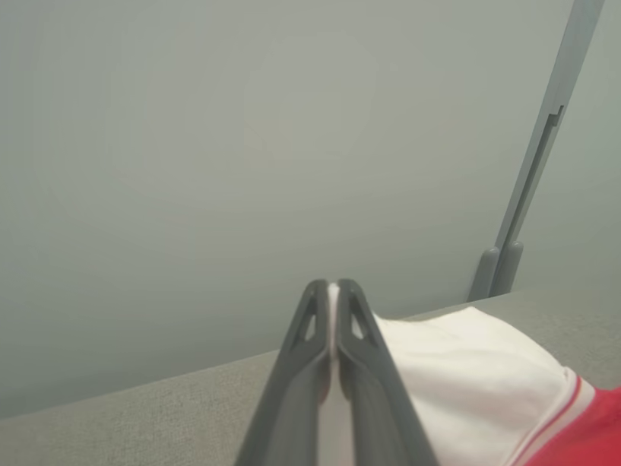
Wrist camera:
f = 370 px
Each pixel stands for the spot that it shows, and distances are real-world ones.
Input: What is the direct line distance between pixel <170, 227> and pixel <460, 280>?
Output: 543 mm
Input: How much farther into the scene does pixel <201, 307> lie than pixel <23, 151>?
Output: 154 mm
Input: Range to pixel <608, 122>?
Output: 668 mm
